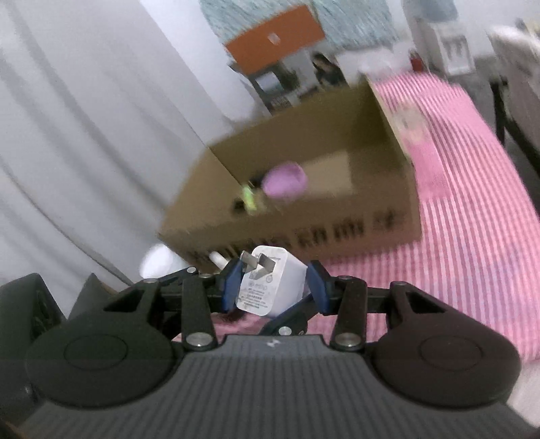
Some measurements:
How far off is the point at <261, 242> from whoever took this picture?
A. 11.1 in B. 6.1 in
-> A
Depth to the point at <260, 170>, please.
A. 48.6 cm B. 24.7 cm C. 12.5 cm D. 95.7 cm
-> A
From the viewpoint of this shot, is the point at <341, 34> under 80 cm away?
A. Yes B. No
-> B
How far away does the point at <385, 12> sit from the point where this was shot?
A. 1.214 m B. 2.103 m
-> A
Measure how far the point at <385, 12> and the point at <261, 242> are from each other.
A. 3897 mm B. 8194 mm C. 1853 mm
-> C
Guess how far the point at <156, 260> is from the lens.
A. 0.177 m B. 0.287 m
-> B
